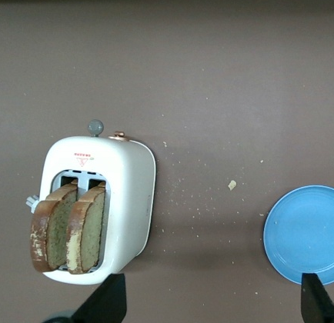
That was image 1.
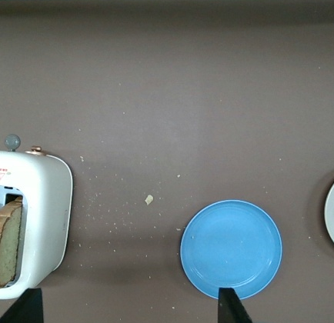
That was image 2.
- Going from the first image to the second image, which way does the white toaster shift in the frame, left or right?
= left
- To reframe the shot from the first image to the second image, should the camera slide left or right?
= right
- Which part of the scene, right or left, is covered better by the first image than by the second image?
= left
